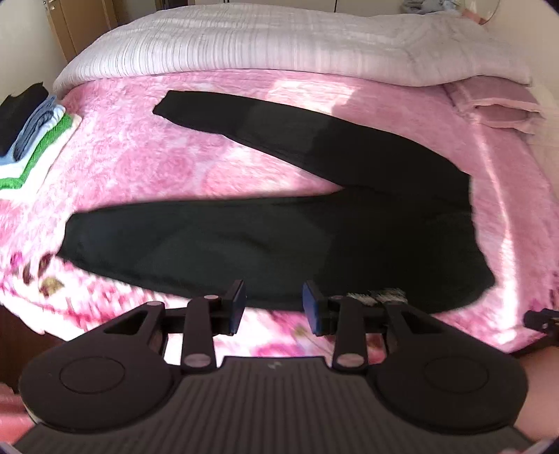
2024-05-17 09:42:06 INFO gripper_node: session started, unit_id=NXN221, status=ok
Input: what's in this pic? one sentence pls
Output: A gripper's view of a black long-sleeved garment laid out on a pink floral bed cover, with a rolled white quilt behind it.
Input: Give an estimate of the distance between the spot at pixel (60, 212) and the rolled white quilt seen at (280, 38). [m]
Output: 0.801 meters
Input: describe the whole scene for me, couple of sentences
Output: A black long-sleeved garment is spread out on a bed with a pink and white floral cover. A white quilted roll lies along the far side, with a stack of folded fabrics at the left and a pink cushion or folded cloth at the right. Black gripper parts show along the bottom edge.
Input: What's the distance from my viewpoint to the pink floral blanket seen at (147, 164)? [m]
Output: 0.537 meters
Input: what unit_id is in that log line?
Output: NXN221
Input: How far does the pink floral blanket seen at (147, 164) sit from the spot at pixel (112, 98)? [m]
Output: 0.413 meters
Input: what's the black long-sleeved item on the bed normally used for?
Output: It's clothing, worn on the upper body.
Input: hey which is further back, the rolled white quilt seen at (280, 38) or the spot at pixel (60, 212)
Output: the rolled white quilt seen at (280, 38)
